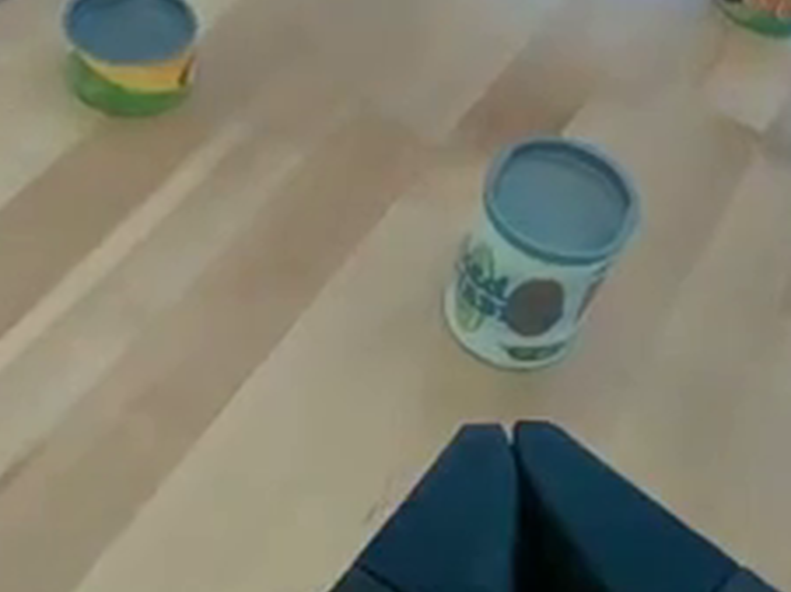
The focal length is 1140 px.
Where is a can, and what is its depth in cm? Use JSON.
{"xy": [558, 225], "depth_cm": 46.5}
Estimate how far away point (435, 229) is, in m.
0.552
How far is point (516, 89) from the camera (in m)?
0.623
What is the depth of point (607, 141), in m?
0.609
